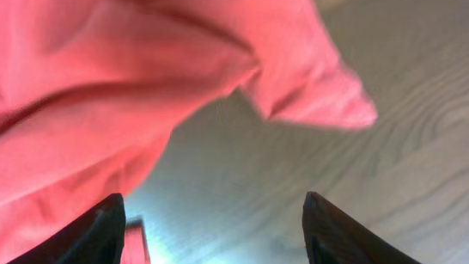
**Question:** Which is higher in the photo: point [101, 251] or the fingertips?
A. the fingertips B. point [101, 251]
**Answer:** A

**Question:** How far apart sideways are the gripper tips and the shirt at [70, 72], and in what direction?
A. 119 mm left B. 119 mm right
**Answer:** A

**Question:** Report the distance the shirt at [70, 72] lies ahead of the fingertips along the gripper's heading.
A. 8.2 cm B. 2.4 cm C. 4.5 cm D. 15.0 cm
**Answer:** D

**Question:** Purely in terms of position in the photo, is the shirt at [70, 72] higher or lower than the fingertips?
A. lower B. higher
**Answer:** B

